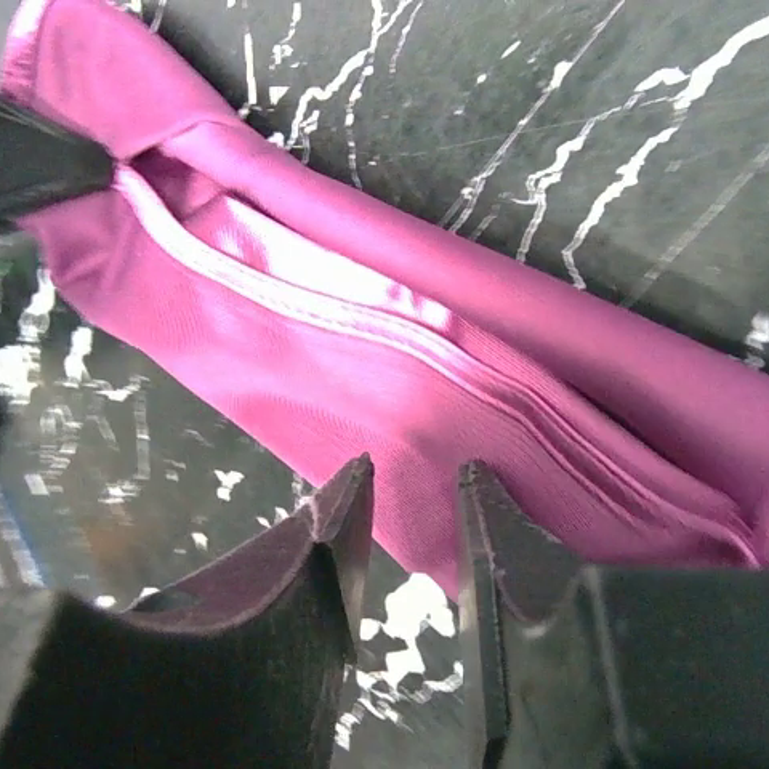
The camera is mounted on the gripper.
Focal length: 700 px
The lateral move that lines the hand up with the purple cloth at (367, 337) is 0.4 inches left.
The approach depth from the fingertips to the purple cloth is about 1.3 inches.
